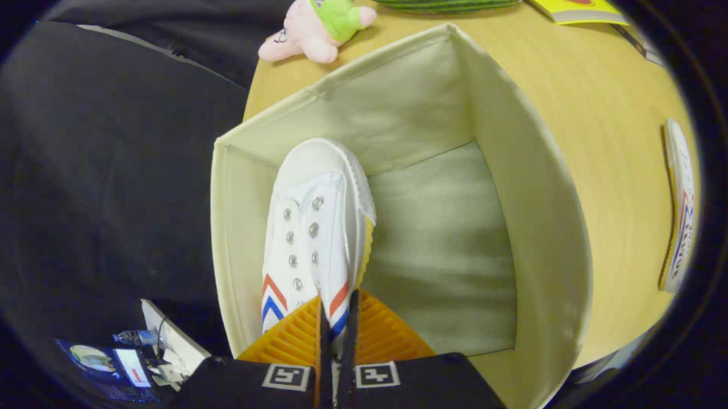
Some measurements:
Camera-to-pixel (x=472, y=268) range? Give it in centimeters. Leave out the unit. 22.3
What's the depth of the open storage box at (x=525, y=224) in this frame? Give it in centimeters. Leave out the unit. 15.1
Is pixel (x=459, y=136) further back in the scene than pixel (x=399, y=48)? Yes
